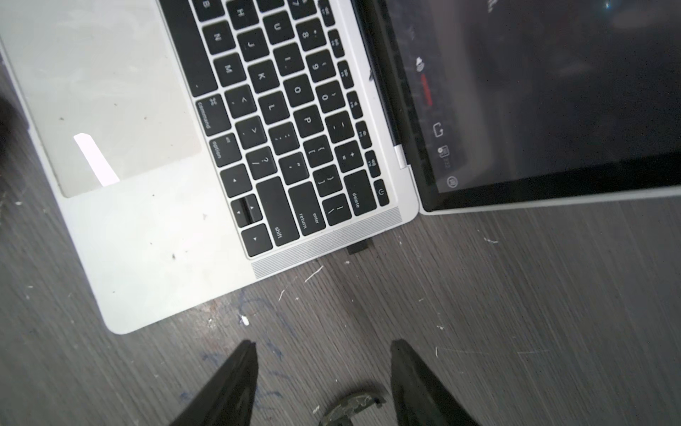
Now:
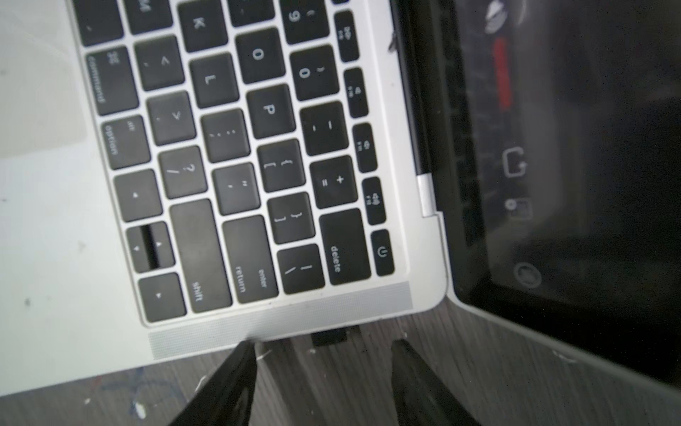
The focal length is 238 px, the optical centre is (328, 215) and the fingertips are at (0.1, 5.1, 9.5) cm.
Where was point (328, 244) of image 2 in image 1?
[351, 192]
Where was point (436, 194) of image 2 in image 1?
[406, 155]
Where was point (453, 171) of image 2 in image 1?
[413, 142]
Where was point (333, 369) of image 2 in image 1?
[361, 271]
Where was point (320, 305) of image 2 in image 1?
[350, 228]
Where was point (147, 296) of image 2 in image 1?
[247, 241]
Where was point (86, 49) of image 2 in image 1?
[195, 98]
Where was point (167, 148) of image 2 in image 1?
[250, 150]
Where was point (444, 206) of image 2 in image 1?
[410, 162]
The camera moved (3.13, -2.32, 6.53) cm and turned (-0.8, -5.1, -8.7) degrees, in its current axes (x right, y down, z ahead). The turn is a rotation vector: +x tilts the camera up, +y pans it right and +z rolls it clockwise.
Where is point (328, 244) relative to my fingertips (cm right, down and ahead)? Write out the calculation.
In image 1: (351, 192)
Lens distortion: small, but non-square pixels can throw off triangulation
Depth ≈ 9.4 cm
Right of the camera = (x − centre x) × depth ÷ focal length = (328 − 328) × 9.4 ÷ 238 = 0.0 cm
Down from the camera = (y − centre y) × depth ÷ focal length = (244 − 215) × 9.4 ÷ 238 = 1.1 cm
From the fingertips = (right, down, depth) − fingertips = (0.0, 1.1, 9.4) − (0.1, 5.1, 9.5) = (-0.1, -4.0, -0.1) cm
Between the fingers? no
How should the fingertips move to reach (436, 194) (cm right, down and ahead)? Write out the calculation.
In image 1: (406, 155)
Lens distortion: small, but non-square pixels can throw off triangulation
Depth ≈ 8.9 cm
Right of the camera = (x − centre x) × depth ÷ focal length = (436 − 328) × 8.9 ÷ 238 = 4.0 cm
Down from the camera = (y − centre y) × depth ÷ focal length = (194 − 215) × 8.9 ÷ 238 = -0.8 cm
From the fingertips = (right, down, depth) − fingertips = (4.0, -0.8, 8.9) − (0.1, 5.1, 9.5) = (3.9, -5.9, -0.6) cm
Between the fingers? no
